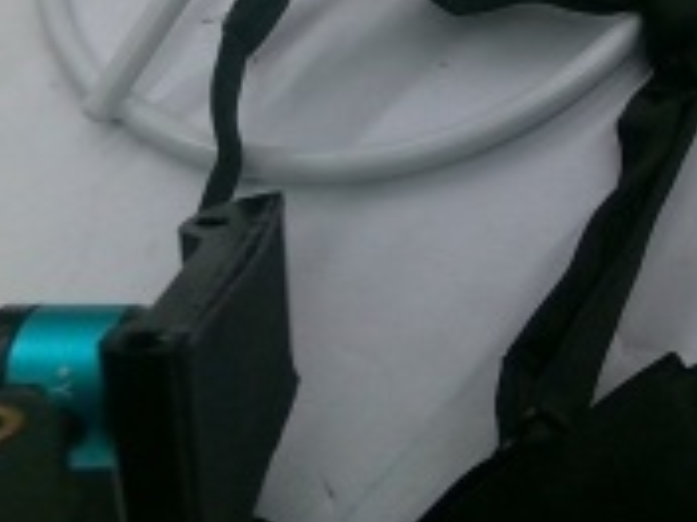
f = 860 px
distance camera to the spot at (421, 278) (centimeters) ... 13.7
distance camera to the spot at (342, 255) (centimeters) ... 14.2
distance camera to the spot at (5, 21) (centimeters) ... 18.1
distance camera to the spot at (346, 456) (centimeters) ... 13.1
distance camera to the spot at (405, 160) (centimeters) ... 14.1
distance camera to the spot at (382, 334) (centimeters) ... 13.6
